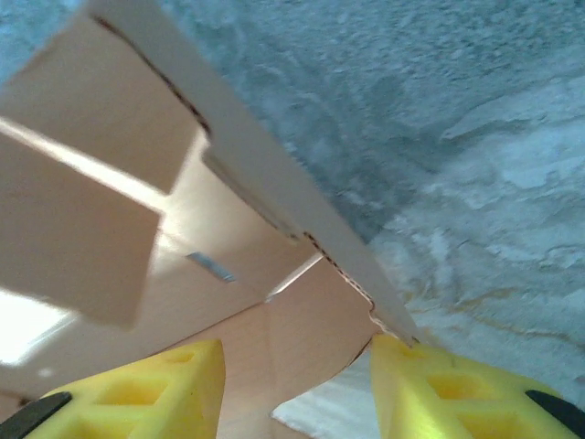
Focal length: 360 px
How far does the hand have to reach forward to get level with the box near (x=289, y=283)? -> 1.6 inches
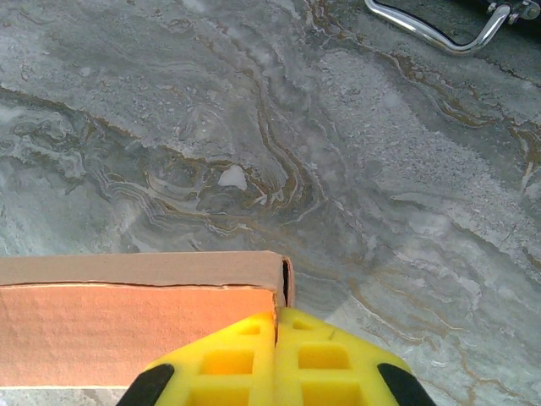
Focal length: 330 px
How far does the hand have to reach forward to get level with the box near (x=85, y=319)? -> 0.2 inches
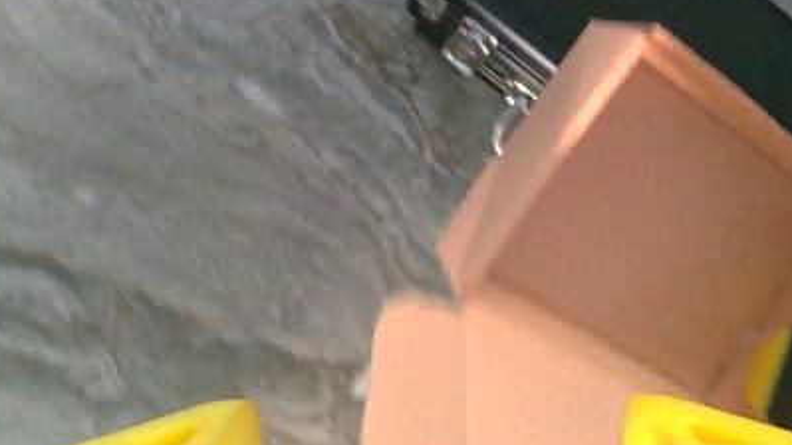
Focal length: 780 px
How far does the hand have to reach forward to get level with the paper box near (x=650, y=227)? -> 7.2 inches
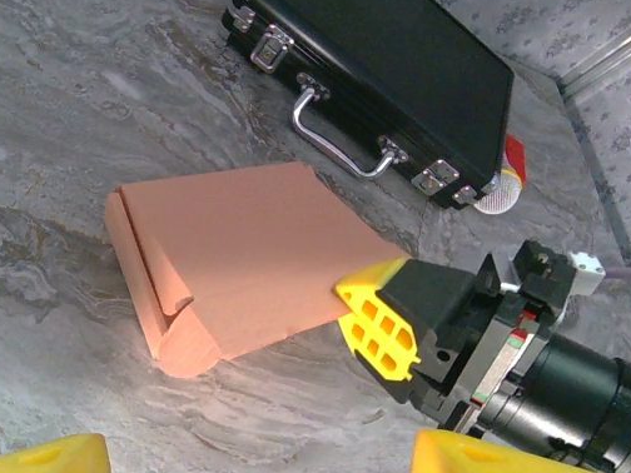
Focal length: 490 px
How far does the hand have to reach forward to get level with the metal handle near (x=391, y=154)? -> 15.4 inches
